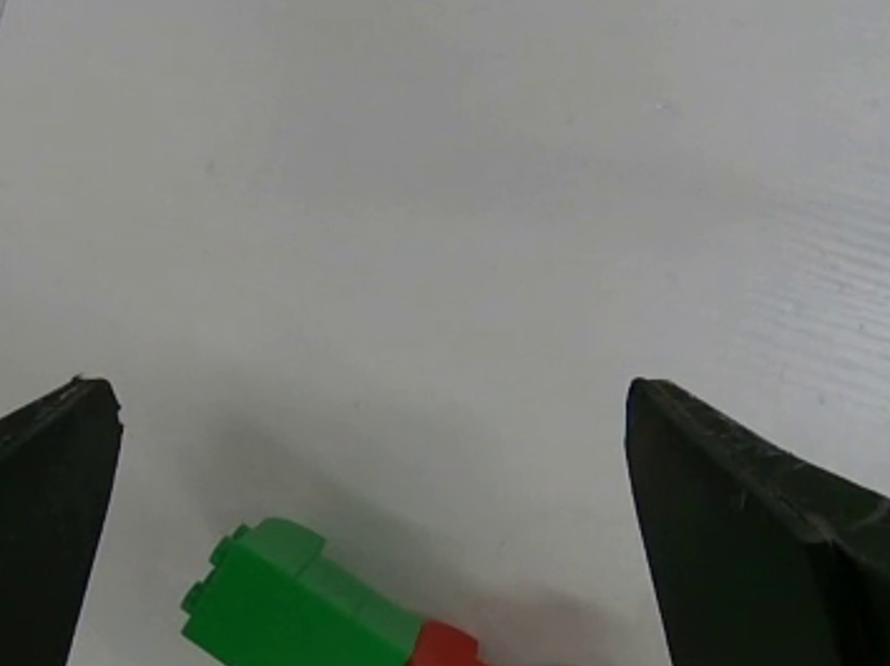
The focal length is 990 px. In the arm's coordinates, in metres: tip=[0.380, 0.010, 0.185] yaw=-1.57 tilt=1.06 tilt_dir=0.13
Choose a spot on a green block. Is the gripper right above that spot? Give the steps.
Green block: at (275, 611)
Going straight down, the gripper lands at: (503, 422)
Error right in the picture ≈ -0.059 m
Error up in the picture ≈ -0.054 m
Picture right, in the arm's axes = (cos(yaw), sin(yaw)) = (cos(-1.57), sin(-1.57)) = (0.001, -1.000)
Picture up, in the arm's axes = (-sin(yaw), cos(yaw)) = (1.000, 0.001)
Move = error right * picture right + error up * picture up = -0.059 * (0.001, -1.000) + (-0.054) * (1.000, 0.001) = (-0.054, 0.059) m
Goal = tip + move = (0.380, 0.010) + (-0.054, 0.059) = (0.326, 0.069) m
Distance to move = sqrt((-0.054)^2 + 0.059^2) = 0.080 m
Lined up (within 0.02 m)? 0.080 >= 0.02, so no
